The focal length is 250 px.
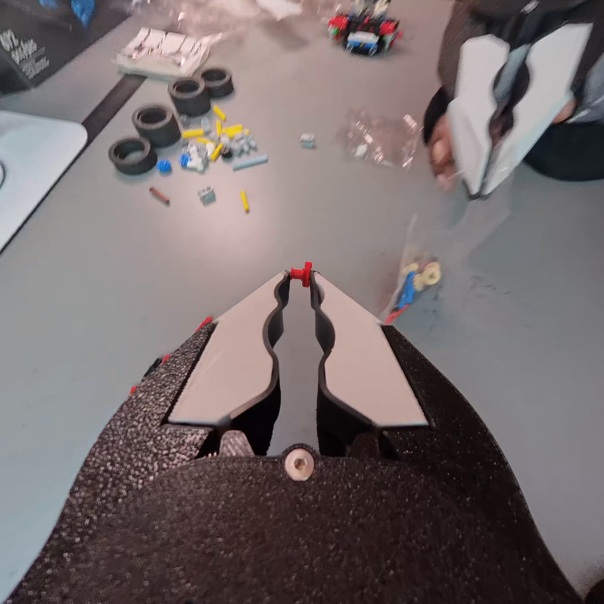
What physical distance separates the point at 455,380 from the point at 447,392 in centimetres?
14.7

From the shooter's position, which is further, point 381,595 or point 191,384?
point 191,384

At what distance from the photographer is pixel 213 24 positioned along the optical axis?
354 mm

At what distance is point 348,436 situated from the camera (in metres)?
0.072

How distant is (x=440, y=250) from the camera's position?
23.8 cm

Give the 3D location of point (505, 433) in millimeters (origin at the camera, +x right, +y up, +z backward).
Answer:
(144, -93, -179)

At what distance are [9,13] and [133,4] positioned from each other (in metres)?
0.167

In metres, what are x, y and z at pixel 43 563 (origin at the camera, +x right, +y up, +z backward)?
(-0.042, -0.043, -0.041)

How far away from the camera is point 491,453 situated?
5.8cm

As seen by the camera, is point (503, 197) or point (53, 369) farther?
point (503, 197)

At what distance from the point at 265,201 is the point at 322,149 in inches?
3.81

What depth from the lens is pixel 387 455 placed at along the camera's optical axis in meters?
0.062

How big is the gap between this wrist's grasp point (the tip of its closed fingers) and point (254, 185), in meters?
0.162

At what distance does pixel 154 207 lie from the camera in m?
0.251

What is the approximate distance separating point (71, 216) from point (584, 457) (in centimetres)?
46.2

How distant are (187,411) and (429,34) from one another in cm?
58.2

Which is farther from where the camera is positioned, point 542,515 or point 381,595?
point 542,515

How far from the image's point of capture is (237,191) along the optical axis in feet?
0.857

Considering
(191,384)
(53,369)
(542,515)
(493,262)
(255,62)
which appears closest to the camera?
(191,384)

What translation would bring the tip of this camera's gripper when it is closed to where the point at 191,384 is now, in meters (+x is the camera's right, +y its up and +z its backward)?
(-0.032, -0.038, 0.080)

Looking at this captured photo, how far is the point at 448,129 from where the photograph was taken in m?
0.176

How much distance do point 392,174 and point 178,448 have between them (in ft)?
0.997

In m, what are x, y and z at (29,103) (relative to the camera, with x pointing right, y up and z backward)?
(-0.331, 0.240, -0.307)

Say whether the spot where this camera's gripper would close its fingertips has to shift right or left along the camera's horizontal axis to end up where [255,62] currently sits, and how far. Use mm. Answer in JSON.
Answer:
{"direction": "left", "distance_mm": 64}

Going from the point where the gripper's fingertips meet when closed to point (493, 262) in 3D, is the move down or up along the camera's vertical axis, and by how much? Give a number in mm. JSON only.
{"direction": "up", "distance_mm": 22}

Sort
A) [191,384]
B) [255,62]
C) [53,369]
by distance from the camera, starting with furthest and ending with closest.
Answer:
[255,62] → [53,369] → [191,384]

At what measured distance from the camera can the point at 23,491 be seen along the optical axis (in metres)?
0.161
